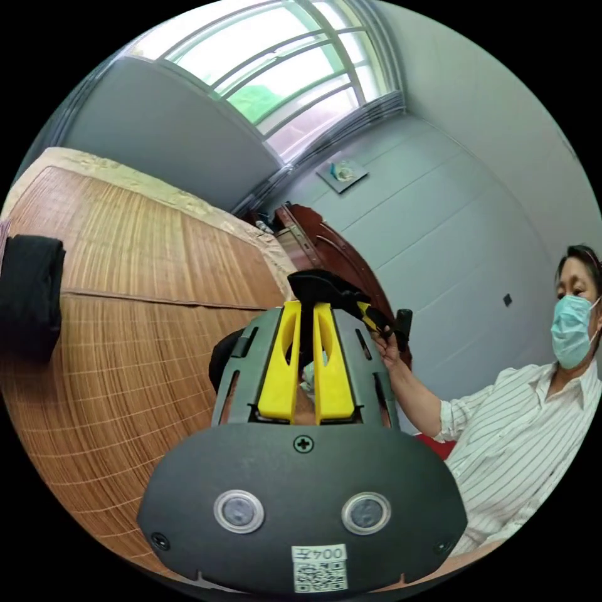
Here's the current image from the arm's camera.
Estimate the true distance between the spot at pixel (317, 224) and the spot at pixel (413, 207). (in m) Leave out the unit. 1.22
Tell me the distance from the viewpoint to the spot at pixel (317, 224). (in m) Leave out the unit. 2.13
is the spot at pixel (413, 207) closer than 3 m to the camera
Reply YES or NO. YES.
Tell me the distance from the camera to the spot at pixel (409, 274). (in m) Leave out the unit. 1.71
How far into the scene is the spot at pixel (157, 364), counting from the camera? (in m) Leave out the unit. 0.44
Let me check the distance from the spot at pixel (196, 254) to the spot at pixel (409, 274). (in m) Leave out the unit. 1.95
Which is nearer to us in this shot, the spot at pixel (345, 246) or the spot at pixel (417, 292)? spot at pixel (417, 292)
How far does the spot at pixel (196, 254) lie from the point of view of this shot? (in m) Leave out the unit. 0.88
